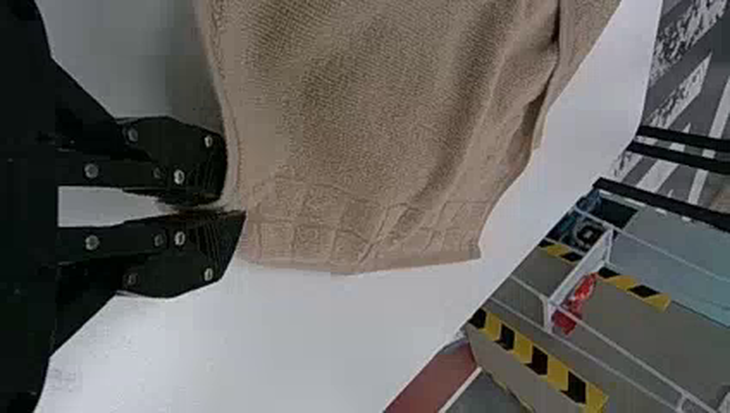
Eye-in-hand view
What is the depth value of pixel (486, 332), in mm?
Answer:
2084 millimetres
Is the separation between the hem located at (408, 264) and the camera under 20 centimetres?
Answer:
no
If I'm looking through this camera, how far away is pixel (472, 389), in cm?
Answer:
290 centimetres
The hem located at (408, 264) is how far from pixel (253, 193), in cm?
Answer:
17 centimetres
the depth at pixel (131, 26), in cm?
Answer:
17 centimetres
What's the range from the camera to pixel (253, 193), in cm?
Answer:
22 centimetres
